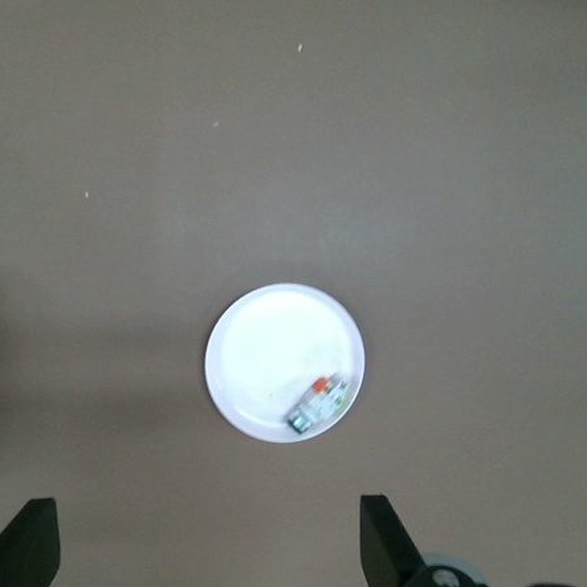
* **the white plate physical width:** 19 cm
